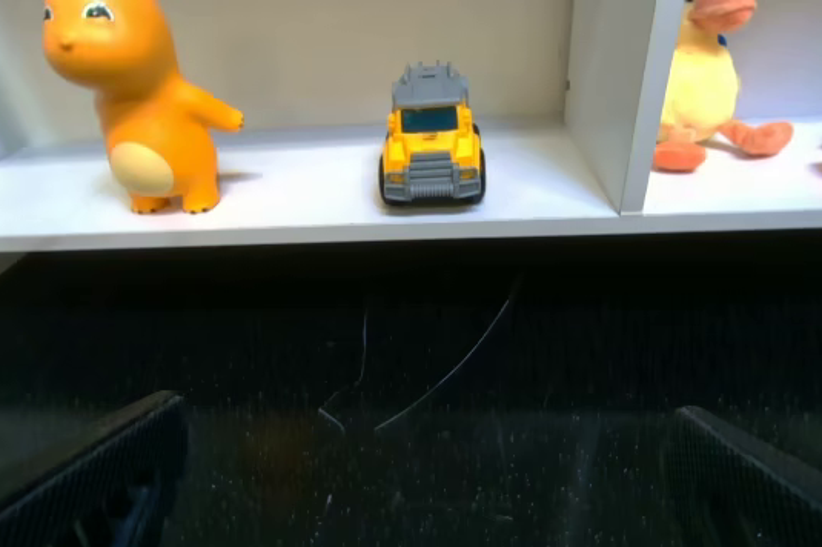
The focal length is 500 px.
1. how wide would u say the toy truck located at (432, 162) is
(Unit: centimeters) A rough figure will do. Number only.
5
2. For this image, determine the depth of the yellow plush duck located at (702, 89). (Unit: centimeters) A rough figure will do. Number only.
32
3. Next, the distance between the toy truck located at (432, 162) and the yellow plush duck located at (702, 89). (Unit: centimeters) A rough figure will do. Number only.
19
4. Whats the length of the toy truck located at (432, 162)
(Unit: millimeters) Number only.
85
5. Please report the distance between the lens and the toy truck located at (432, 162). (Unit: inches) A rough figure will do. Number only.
11
